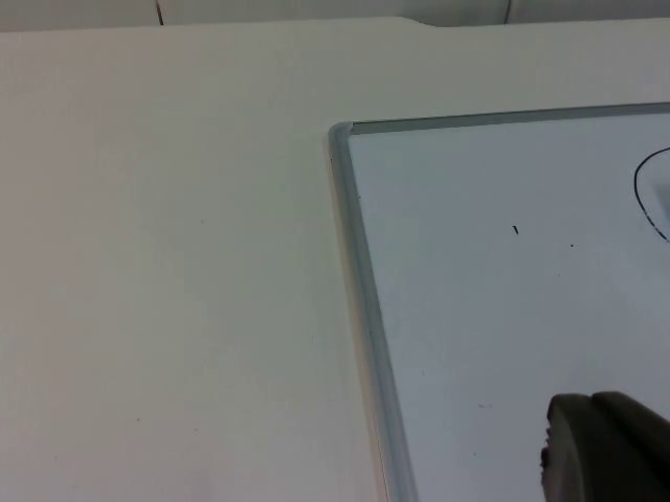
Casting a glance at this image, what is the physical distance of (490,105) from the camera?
0.632 metres

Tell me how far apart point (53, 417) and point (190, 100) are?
13.12 inches

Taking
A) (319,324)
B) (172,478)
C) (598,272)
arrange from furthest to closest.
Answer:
(598,272), (319,324), (172,478)

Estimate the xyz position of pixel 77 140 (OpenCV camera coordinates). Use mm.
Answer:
(-231, -108, 574)

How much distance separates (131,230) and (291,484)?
0.242 m

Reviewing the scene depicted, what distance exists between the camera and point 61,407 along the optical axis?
16.08 inches

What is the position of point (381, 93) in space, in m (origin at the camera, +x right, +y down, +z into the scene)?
(0.042, -0.168, 0.639)

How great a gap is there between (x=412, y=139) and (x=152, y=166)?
9.22 inches

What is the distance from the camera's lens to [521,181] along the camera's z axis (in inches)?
22.03

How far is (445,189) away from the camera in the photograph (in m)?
0.550

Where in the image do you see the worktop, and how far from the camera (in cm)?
[166, 272], 48.2 cm

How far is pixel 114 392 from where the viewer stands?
41.6 cm

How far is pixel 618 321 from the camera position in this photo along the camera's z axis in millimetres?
466

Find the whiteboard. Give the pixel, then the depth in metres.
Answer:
[503, 313], 0.467 metres

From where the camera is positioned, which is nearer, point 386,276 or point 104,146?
point 386,276

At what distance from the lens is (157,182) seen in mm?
544

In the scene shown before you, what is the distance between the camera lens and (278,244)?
505 millimetres

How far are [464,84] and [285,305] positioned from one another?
33.0 centimetres

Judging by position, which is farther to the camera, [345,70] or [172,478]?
[345,70]
